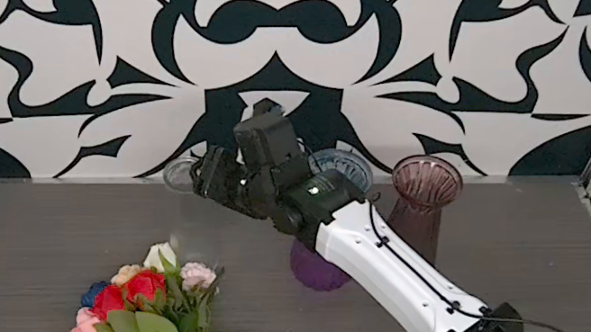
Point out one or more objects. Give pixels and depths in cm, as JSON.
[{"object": "clear glass vase", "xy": [177, 176], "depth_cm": 93.4}]
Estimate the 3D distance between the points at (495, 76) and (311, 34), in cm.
32.0
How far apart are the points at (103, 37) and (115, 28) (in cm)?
2.6
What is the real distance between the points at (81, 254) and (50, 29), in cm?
36.8
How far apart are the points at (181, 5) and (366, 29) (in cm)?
28.7
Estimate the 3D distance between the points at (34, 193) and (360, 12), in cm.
66.6
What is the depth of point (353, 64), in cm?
111.1
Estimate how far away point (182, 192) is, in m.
0.96
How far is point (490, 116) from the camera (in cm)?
119.3
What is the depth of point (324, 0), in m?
1.03
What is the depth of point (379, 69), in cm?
112.4
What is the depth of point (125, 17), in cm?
104.0
